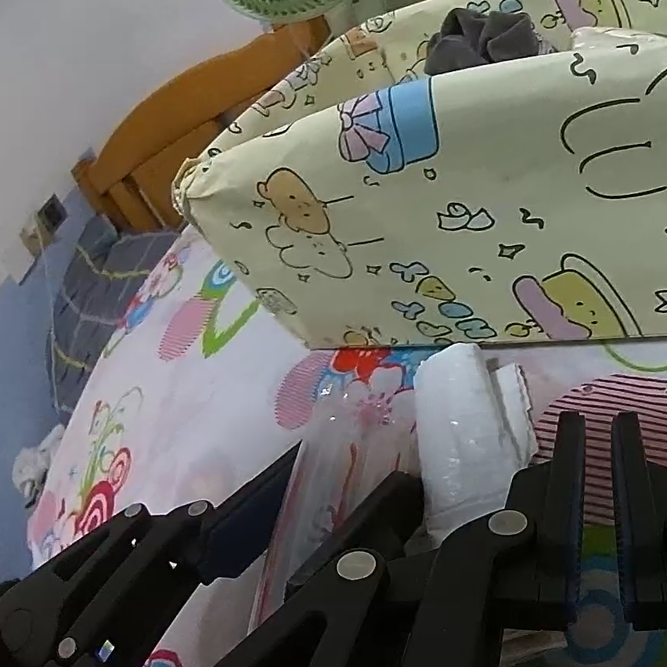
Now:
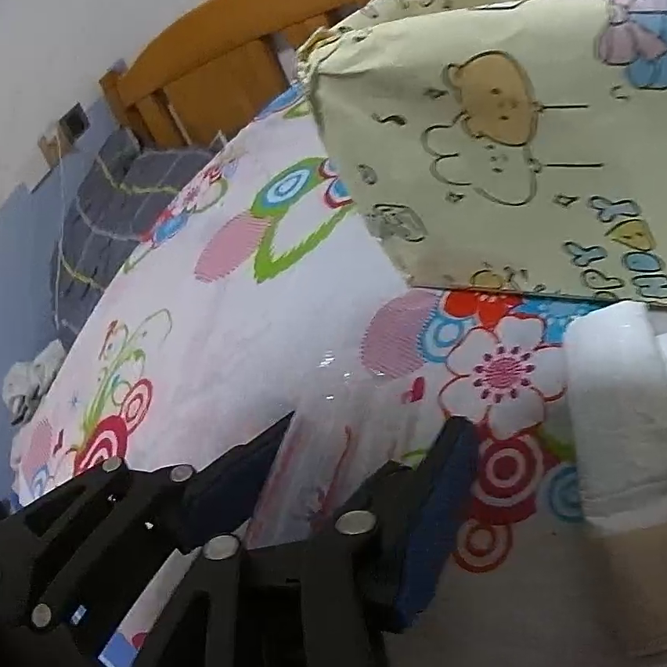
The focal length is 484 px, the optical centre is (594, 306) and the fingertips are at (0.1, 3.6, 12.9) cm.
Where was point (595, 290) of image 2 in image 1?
[432, 338]
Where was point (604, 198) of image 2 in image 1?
[399, 263]
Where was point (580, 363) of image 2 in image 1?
[421, 401]
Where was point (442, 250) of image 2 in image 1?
[314, 319]
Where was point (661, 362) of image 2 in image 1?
[496, 394]
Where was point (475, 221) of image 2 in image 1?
[324, 293]
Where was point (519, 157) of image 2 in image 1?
[329, 242]
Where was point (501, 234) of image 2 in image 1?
[346, 301]
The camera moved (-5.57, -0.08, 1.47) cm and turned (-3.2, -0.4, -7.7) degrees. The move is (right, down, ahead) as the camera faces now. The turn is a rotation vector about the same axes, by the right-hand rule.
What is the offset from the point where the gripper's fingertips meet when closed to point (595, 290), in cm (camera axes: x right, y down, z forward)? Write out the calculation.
Match in image 1: (432, 338)
Lens distortion: small
Corrected for the turn = (432, 338) rotated by (3.2, 0.4, 7.7) degrees = (435, 289)
Disparity in x = 435 - 595 = -160 px
Pixels from centre = 435 - 594 = -159 px
Depth = (focal length · move right - pixels from centre · move ahead) / disparity = (484 · (-5.57) - (-159) · 1.47) / (-160) = (-2695.88 - (-233.73)) / (-160) = -2462.15 / (-160) = 15.4 cm
Right of the camera = (x - centre x) · depth / focal length = (595 - 594) · 15.4 / 484 = 0.0 cm
Down from the camera = (y - centre y) · depth / focal length = (290 - 306) · 15.4 / 484 = -0.5 cm
Offset = (right, down, depth) - fingertips = (0.0, -0.5, 15.4) - (0.1, 3.6, 12.9) = (-0.1, -4.1, 2.5) cm
Would the fingertips close on that exact spot? no
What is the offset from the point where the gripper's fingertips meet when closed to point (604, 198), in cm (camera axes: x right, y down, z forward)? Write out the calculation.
Match in image 1: (399, 263)
Lens distortion: too large to triangulate
Estimated depth ≈ 11.8 cm
Right of the camera = (x - centre x) · depth / focal length = (604 - 594) · 11.8 / 484 = 0.2 cm
Down from the camera = (y - centre y) · depth / focal length = (198 - 306) · 11.8 / 484 = -2.6 cm
Offset = (right, down, depth) - fingertips = (0.2, -2.6, 11.8) - (0.1, 3.6, 12.9) = (0.1, -6.2, -1.1) cm
Would the fingertips close on that exact spot? no
